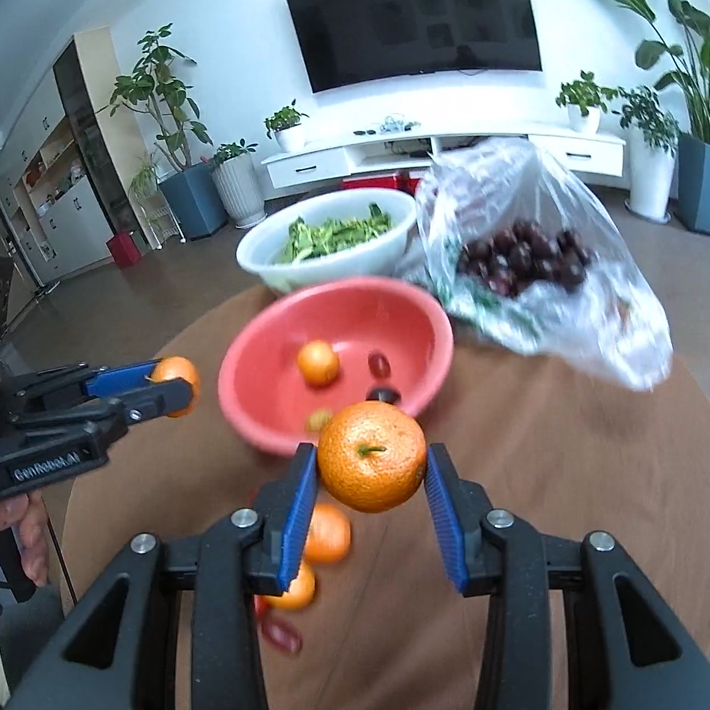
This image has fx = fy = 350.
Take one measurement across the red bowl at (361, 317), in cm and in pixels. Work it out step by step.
True span ≈ 19.4 cm
Opposite edges: (219, 397), (449, 324)
Span in the image = √((449 - 219)² + (397 - 324)²) = 241 px
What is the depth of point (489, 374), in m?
0.30
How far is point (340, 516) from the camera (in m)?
0.21
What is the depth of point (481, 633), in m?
0.16
